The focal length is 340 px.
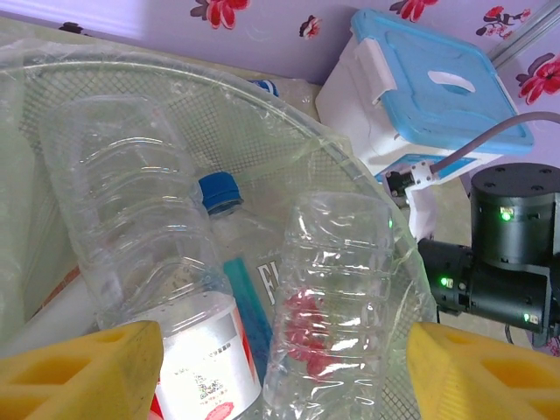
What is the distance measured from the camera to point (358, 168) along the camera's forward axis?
20.3cm

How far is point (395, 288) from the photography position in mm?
196

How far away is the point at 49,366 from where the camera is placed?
0.069m

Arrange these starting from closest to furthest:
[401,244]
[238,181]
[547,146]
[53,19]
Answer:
[401,244]
[238,181]
[53,19]
[547,146]

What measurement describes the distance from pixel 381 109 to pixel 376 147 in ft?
0.182

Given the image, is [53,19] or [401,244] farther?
[53,19]

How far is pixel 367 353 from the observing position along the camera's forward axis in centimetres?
16.2

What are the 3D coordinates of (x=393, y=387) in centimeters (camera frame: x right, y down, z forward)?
(6.1, 9.5, 18.3)

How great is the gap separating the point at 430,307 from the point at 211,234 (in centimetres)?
12.5

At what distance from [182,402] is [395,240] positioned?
0.135 meters

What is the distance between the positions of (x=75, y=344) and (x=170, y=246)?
8.7 cm

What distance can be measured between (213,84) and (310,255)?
10.5 centimetres

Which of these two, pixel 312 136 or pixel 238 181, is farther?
pixel 238 181

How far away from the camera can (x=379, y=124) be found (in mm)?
487

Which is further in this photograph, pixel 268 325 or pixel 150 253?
pixel 268 325

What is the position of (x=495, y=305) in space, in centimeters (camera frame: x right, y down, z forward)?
(16.7, 7.4, 26.4)

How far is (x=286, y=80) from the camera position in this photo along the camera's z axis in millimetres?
564

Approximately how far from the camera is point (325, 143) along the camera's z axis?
0.659 feet

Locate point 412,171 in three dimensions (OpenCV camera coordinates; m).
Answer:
(0.124, -0.035, 0.320)

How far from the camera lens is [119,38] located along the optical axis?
52.8 centimetres

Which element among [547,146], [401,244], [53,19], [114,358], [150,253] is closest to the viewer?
[114,358]

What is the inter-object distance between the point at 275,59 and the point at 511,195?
51.5cm

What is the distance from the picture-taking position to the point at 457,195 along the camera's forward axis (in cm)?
74.1
